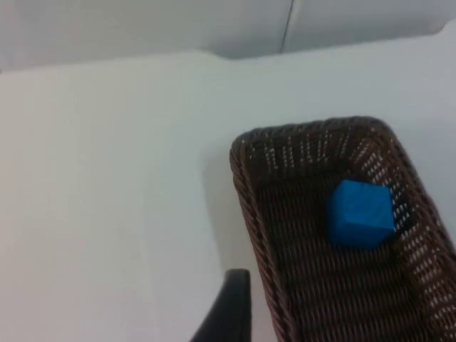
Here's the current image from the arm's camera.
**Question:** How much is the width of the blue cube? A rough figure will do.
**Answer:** 7 centimeters.

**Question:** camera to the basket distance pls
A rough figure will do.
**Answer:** 43 centimeters.

